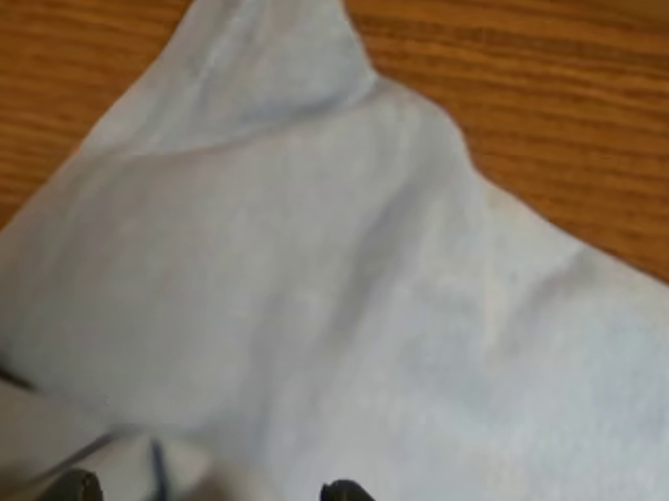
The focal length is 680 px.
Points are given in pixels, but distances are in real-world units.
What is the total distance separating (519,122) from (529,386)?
0.256 feet

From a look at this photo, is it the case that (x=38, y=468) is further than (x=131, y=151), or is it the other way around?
(x=131, y=151)

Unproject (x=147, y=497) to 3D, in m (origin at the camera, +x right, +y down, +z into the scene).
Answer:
(-0.040, 0.054, 0.142)

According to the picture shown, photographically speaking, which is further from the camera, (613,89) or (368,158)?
(613,89)

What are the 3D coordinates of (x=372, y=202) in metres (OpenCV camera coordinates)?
(0.008, -0.011, 0.163)

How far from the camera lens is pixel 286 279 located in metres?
0.159

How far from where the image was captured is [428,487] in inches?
6.54

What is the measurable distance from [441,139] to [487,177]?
3.9 centimetres

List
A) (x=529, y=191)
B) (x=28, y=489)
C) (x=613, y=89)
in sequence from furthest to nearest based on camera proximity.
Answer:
1. (x=613, y=89)
2. (x=529, y=191)
3. (x=28, y=489)

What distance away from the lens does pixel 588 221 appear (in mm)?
209

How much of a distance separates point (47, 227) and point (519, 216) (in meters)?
0.118

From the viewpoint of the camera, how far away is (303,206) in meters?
0.161

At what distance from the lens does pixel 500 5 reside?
0.220 m

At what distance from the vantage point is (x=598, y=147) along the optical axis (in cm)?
21.9

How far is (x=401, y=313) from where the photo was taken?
0.162 metres

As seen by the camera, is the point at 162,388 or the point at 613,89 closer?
the point at 162,388

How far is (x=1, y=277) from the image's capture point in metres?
0.140

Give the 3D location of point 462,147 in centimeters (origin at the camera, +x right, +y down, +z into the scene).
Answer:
(2.9, -2.4, 16.7)

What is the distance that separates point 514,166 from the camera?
0.673 feet

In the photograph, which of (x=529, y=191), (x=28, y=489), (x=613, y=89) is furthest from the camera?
(x=613, y=89)

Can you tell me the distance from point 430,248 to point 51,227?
0.286 feet

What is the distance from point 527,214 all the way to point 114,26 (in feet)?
0.386

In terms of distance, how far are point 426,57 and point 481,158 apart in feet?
0.109
